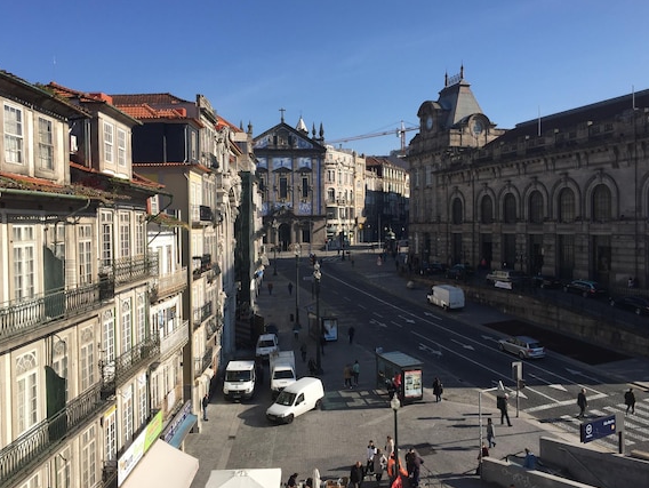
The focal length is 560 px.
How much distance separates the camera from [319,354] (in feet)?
111

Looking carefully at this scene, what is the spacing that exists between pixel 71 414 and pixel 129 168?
8370 mm

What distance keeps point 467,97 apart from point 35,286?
69017 millimetres

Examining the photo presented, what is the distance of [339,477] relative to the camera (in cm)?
2038

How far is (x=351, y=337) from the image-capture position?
134ft

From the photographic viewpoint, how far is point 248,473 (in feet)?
56.2

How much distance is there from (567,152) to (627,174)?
21.5 feet

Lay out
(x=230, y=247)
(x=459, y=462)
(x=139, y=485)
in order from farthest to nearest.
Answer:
(x=230, y=247)
(x=459, y=462)
(x=139, y=485)

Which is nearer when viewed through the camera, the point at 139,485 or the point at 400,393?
the point at 139,485

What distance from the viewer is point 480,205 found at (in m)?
64.8

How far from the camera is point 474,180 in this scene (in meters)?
64.8

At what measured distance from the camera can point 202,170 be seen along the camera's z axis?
1031 inches

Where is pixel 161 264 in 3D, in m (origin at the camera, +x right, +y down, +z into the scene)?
(-6.29, 0.79, 21.84)

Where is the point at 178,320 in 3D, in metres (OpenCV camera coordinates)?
(-6.18, 3.24, 23.98)

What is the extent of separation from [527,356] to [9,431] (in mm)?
30815

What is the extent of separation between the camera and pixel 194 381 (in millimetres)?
25412

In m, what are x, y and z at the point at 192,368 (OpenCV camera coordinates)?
(-5.82, 5.49, 24.97)

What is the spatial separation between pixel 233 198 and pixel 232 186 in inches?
45.0

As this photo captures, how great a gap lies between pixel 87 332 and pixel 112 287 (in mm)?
1329

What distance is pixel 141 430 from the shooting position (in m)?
17.9

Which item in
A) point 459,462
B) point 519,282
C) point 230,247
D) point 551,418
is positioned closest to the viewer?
point 459,462

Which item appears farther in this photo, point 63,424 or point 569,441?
point 569,441

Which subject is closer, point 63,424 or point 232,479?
point 63,424
